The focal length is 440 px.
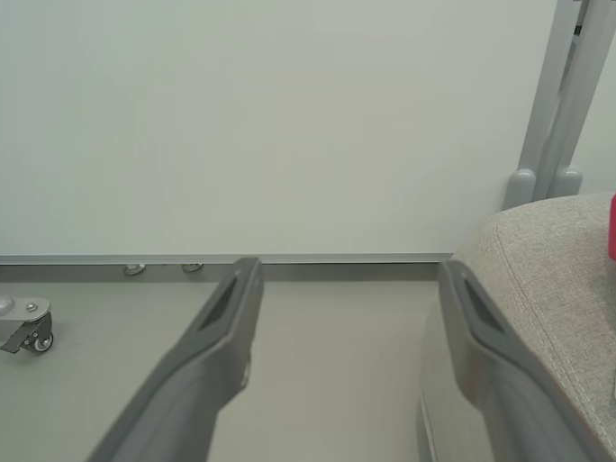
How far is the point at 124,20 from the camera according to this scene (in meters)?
0.550

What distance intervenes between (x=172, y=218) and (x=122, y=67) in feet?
0.772

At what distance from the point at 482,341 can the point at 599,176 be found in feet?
2.259

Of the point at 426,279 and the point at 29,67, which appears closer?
the point at 29,67

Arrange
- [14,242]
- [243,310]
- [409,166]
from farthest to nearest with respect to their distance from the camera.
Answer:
1. [14,242]
2. [409,166]
3. [243,310]

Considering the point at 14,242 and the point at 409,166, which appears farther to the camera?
the point at 14,242

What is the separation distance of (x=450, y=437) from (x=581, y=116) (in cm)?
47.3

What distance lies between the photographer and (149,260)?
774 millimetres

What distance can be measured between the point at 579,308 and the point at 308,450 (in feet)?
1.306

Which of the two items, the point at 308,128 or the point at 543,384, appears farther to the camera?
the point at 308,128

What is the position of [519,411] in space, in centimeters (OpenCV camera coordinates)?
(3.4, 2.9, 6.8)

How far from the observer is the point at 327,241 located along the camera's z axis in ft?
2.389

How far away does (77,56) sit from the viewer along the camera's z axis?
57.8cm

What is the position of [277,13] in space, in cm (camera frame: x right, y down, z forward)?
(-3.6, -26.2, 53.6)

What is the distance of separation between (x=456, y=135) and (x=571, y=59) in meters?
0.169

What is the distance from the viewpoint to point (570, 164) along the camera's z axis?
62.2cm

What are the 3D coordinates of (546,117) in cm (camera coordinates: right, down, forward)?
(32.7, -15.6, 58.7)

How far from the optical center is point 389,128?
609 mm

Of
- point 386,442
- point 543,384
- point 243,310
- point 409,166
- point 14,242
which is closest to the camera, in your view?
point 543,384

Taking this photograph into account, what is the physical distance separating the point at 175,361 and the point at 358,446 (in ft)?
1.763

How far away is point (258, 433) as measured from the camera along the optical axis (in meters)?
0.573

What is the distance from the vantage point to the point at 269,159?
648mm

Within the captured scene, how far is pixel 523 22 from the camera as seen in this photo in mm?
522
